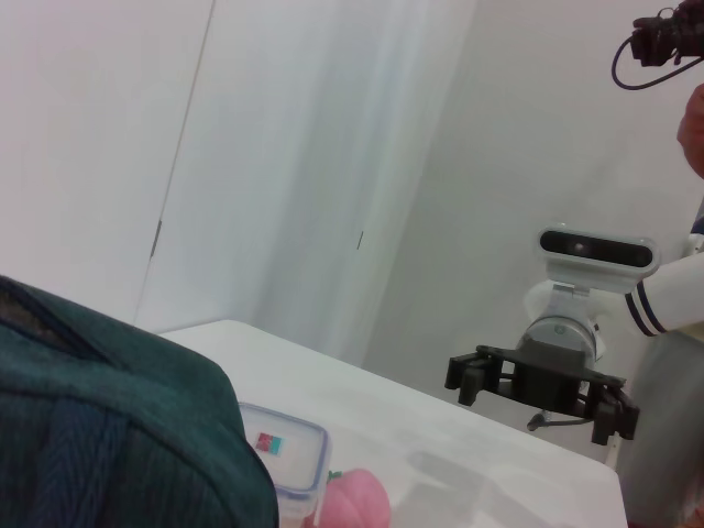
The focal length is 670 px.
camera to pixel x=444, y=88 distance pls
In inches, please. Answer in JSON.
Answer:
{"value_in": 68.4}
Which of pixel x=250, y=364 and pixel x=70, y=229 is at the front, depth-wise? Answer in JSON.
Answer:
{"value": "pixel x=70, y=229"}
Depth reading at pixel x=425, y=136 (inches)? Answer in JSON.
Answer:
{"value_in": 67.1}
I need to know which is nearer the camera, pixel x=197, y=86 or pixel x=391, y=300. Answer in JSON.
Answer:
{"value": "pixel x=197, y=86"}
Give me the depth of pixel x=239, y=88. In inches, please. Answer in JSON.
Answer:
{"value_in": 33.0}
